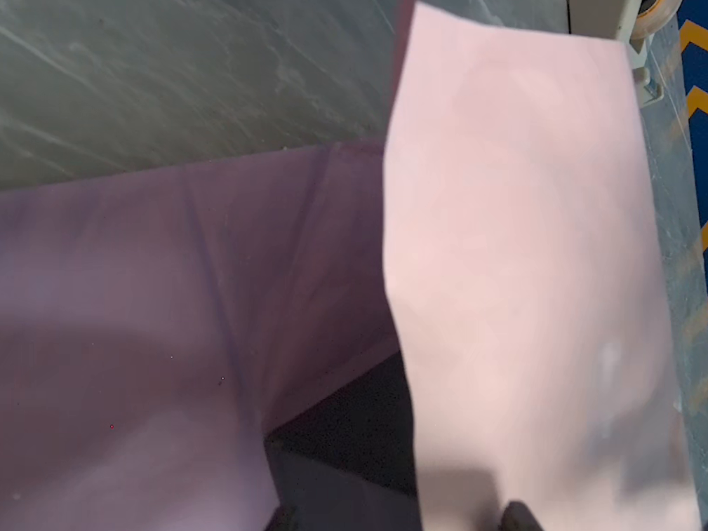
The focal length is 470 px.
For the surface at 7,438 and the surface at 249,201, whose distance to the camera is larger? Answer in JSON. -> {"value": "surface at 249,201"}
Where along the depth axis is the surface at 144,72, counting from the camera? Measure in cm. Answer in JSON. -> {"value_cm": 13.3}
In this image, is the surface at 655,125 over 56 centimeters away from the camera? Answer in JSON. -> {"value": false}
What's the camera depth reading for the surface at 117,229? Measure in cm. Answer in JSON. -> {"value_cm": 12.5}
Would you say the surface at 128,362 sits under 5.4 centimeters away from the camera? Answer in JSON. -> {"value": false}
